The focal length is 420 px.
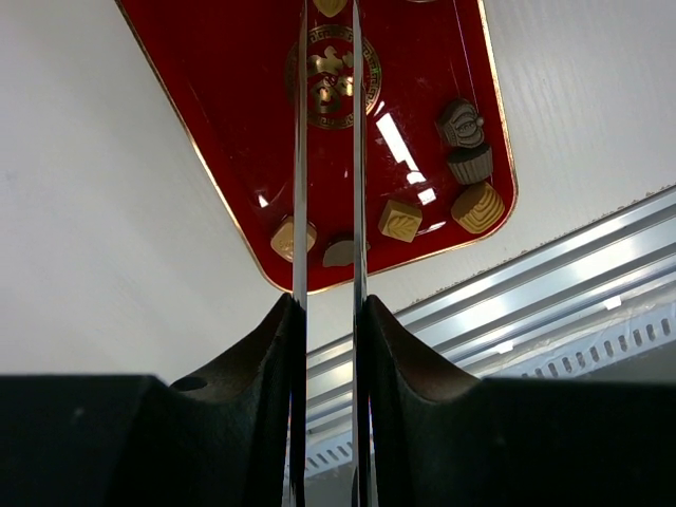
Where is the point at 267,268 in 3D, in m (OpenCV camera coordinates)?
(-0.047, 0.008, 0.272)

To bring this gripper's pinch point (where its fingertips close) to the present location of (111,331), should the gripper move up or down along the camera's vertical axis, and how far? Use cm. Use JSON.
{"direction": "down", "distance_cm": 4.0}

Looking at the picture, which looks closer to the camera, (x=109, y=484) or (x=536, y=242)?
(x=109, y=484)

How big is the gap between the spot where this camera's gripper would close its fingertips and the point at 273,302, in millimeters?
165

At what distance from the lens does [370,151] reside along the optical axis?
251mm

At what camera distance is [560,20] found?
22.0 cm

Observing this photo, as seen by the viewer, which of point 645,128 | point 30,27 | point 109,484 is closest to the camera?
point 109,484

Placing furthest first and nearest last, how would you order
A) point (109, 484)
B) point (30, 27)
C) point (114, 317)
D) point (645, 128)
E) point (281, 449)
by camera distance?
1. point (114, 317)
2. point (645, 128)
3. point (30, 27)
4. point (281, 449)
5. point (109, 484)

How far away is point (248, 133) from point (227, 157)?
0.02m

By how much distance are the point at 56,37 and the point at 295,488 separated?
25.9 centimetres

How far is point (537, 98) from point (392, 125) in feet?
0.28

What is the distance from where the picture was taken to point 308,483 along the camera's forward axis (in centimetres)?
40.6

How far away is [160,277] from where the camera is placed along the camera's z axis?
297 millimetres

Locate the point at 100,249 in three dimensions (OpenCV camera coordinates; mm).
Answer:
(-166, -4, 286)

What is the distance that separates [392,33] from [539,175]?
0.13m

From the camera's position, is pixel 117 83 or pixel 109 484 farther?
pixel 117 83

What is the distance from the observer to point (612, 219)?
27.5 centimetres

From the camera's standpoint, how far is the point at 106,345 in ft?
1.07

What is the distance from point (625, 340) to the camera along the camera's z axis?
12.64 inches

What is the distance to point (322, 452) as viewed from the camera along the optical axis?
1.258 ft

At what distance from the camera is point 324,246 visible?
27.8 cm

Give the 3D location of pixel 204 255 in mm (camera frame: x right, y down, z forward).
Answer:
(-94, -1, 288)

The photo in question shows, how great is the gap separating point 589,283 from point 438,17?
0.21m

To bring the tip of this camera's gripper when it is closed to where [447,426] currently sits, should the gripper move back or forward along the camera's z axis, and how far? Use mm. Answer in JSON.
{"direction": "back", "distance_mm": 108}

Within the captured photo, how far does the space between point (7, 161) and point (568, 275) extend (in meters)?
0.38

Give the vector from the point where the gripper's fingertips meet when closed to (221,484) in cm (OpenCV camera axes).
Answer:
(-1.1, 0.9, -10.1)

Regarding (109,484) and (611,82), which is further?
(611,82)
